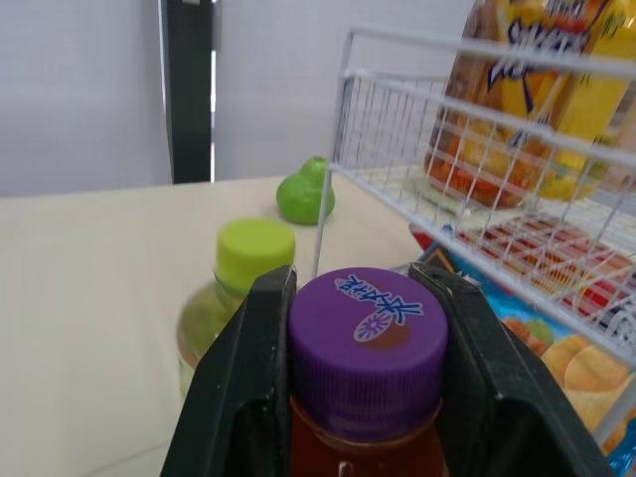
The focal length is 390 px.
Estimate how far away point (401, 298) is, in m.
0.079
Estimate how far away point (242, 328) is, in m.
0.069
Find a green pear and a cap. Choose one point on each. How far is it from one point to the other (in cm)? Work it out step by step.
Green pear: at (299, 193), depth ≈ 49.7 cm
Cap: at (368, 328), depth ≈ 7.1 cm
Gap in the image plane ≈ 8.3 cm
Depth gap = 49.7 - 7.1 = 42.6 cm
Straight-line distance = √(gap in the image plane² + depth gap²) = √(8.3² + 42.6²) = 43.4 cm
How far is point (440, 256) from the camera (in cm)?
25.4
